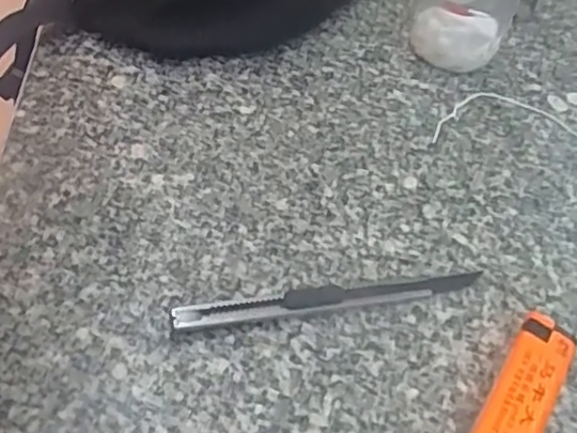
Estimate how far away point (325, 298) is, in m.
0.311
